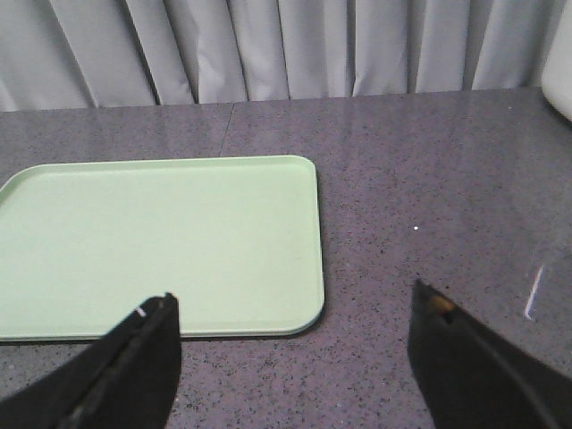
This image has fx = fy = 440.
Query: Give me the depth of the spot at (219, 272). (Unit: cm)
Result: 41.1
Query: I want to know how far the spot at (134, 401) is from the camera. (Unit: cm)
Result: 8.8
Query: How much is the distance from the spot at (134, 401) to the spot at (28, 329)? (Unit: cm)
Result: 34.0
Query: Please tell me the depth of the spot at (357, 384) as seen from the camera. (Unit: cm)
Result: 31.8
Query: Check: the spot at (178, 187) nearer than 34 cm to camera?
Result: no
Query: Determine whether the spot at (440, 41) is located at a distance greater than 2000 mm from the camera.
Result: no
